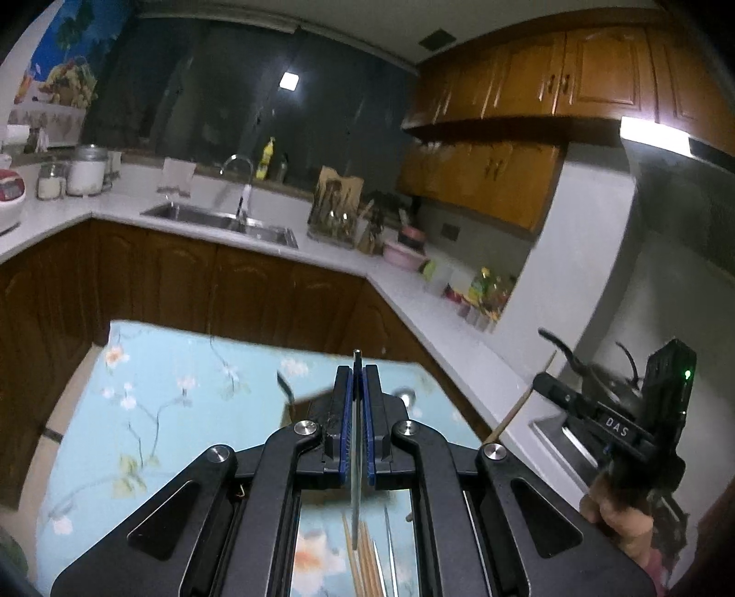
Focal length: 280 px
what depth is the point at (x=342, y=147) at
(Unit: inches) 67.4in.
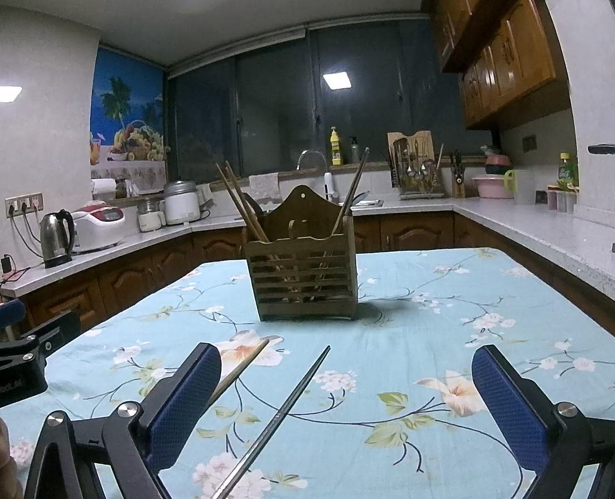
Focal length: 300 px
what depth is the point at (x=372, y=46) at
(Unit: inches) 72.7in.
